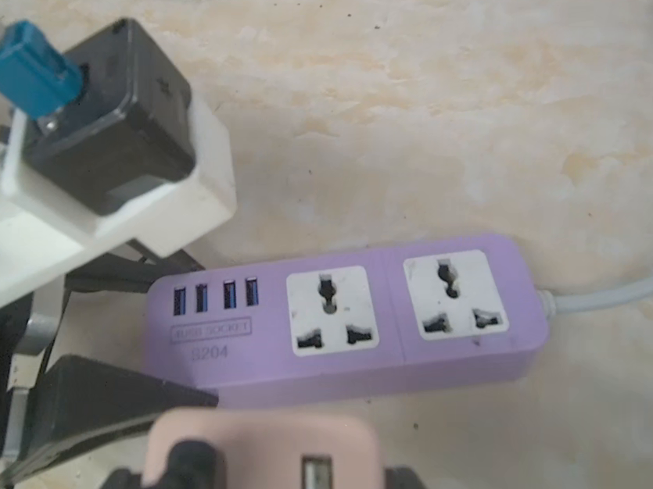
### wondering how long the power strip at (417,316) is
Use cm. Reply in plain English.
The true length of the power strip at (417,316), not its pixel size, is 14.9 cm.

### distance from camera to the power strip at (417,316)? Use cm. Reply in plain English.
From the lens, the power strip at (417,316) is about 19.4 cm away.

